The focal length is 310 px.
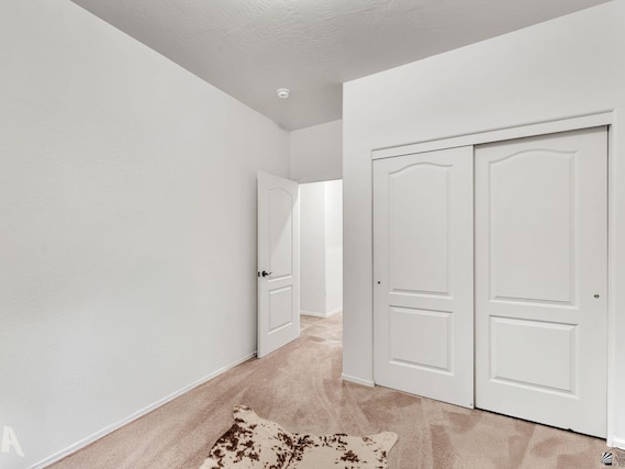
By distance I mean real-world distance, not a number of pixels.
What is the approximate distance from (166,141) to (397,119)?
75.0 inches

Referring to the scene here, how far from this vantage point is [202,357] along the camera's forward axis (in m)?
2.73

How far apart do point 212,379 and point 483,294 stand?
94.5 inches

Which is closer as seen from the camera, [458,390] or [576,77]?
[576,77]

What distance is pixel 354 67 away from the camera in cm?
260

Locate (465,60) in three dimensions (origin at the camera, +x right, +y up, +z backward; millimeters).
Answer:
(1143, 1305, -2365)

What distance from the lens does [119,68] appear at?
2.10m

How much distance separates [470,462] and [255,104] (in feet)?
11.3

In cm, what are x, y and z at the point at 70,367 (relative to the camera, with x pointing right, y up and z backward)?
(-147, -81, -182)

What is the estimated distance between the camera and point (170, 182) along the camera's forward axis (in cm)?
247

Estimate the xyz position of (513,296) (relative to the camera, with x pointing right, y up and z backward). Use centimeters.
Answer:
(143, -44, -226)

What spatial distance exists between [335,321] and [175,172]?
131 inches

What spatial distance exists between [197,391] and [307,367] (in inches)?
41.1

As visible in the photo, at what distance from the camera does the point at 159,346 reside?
93.0 inches

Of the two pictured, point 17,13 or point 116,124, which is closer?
point 17,13

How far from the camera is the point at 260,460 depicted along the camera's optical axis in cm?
177

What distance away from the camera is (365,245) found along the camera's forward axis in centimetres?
273

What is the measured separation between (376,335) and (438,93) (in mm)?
2049

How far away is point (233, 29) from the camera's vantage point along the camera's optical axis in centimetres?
210

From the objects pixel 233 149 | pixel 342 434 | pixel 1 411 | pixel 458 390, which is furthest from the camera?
pixel 233 149

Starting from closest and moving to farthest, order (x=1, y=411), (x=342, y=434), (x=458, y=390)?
(x=1, y=411)
(x=342, y=434)
(x=458, y=390)

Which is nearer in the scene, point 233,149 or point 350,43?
point 350,43

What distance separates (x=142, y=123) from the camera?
2260 mm
